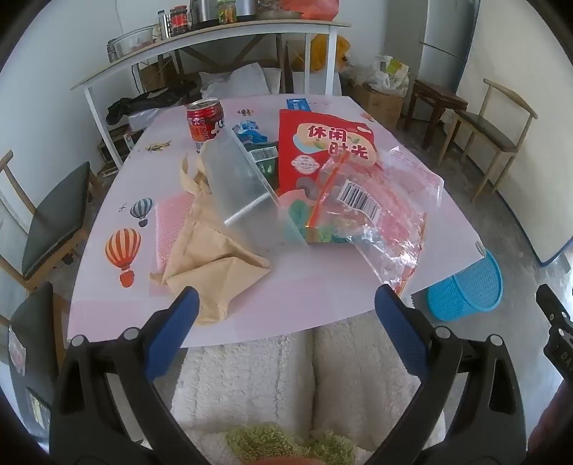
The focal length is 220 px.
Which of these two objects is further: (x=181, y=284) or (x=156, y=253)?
(x=156, y=253)

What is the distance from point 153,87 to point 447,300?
2002mm

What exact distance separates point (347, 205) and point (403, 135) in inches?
62.13

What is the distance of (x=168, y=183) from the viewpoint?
31.6cm

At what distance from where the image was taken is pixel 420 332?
65mm

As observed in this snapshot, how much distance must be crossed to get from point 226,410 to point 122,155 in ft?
5.79

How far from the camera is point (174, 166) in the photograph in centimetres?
34.7

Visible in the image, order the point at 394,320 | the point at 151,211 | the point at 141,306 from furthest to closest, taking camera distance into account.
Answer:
1. the point at 151,211
2. the point at 141,306
3. the point at 394,320

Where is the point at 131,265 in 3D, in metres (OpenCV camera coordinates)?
(-0.194, 0.047, 0.219)

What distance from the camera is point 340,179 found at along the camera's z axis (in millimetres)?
207

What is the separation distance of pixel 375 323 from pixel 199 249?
19.7cm

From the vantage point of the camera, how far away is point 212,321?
184 millimetres

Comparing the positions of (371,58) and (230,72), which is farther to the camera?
(371,58)

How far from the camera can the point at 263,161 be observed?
233 mm

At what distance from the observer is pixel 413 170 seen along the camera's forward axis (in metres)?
0.25

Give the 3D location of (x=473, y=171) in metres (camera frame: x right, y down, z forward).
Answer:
(1.373, -0.418, 1.152)

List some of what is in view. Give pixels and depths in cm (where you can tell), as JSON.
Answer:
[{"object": "green packet", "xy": [264, 160], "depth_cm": 23.5}, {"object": "red snack pouch", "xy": [322, 157], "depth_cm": 24.4}, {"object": "clear zip bag", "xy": [372, 218]}, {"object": "blue wrapper", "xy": [250, 132], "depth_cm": 34.0}, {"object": "red can", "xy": [205, 120], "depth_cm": 31.2}, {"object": "clear plastic tub", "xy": [243, 189]}]

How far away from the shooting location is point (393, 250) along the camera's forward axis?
0.19 meters
